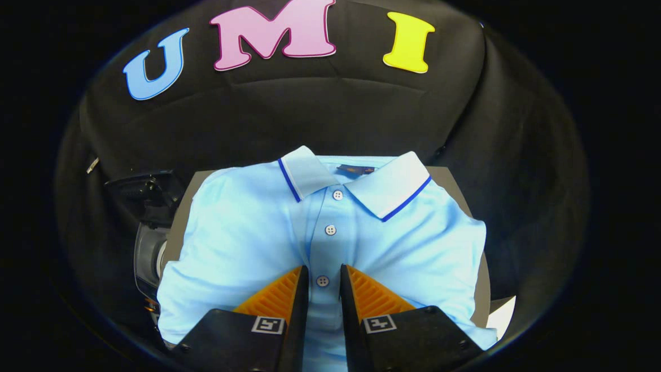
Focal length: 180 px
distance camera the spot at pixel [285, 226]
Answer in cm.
16.3 cm
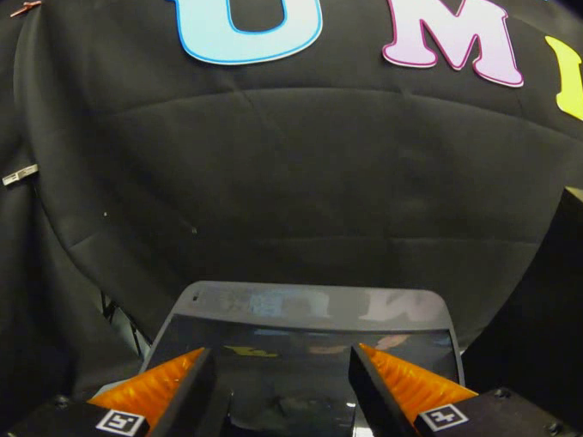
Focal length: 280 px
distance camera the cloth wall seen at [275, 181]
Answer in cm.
51.5 cm
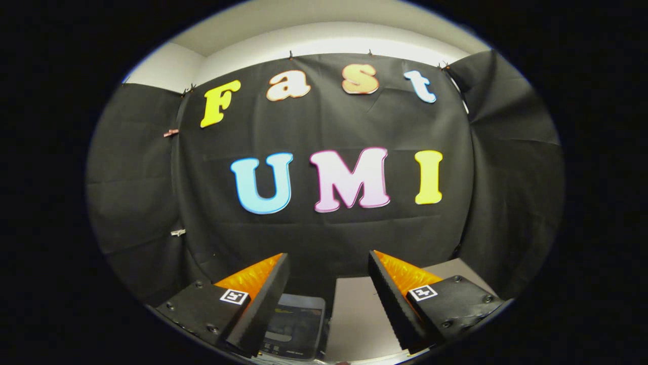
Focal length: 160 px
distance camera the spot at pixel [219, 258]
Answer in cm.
70.0 cm
